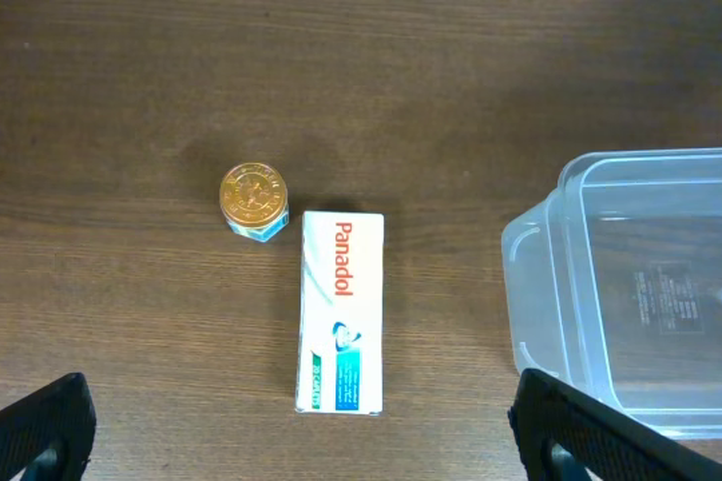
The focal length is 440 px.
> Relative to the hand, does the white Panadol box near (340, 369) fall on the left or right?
right
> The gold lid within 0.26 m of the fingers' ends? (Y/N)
Y
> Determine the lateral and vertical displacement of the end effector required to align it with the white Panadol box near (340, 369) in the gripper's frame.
right by 0.019 m, then down by 0.106 m
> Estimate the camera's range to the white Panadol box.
roughly 0.253 m
